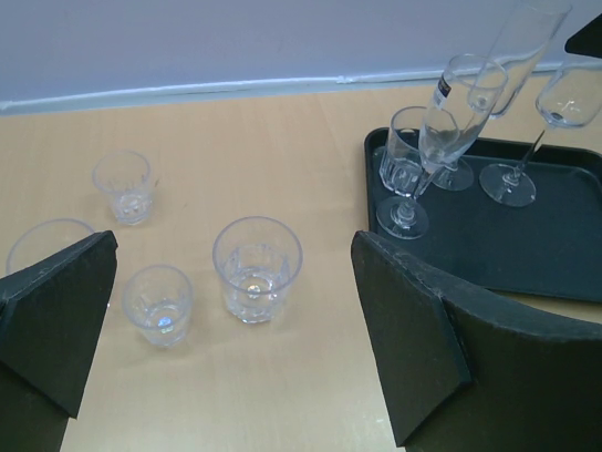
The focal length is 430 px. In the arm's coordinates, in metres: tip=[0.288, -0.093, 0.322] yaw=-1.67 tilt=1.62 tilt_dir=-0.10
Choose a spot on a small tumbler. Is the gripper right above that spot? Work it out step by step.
Small tumbler: at (256, 249)
Going straight down, the gripper lands at: (234, 445)
Error right in the picture ~ 0.020 m
Error up in the picture ~ 0.176 m
Picture right, in the arm's axes = (cos(yaw), sin(yaw)) = (cos(-1.67), sin(-1.67)) = (-0.099, -0.995)
Picture up, in the arm's axes = (-sin(yaw), cos(yaw)) = (0.995, -0.099)
Move = error right * picture right + error up * picture up = 0.020 * (-0.099, -0.995) + 0.176 * (0.995, -0.099) = (0.173, -0.037) m
Goal = tip + move = (0.288, -0.093) + (0.173, -0.037) = (0.461, -0.130) m
Length of the move = sqrt(0.173**2 + (-0.037)**2) = 0.177 m
Lined up (within 0.02 m)? 0.177 >= 0.02, so no
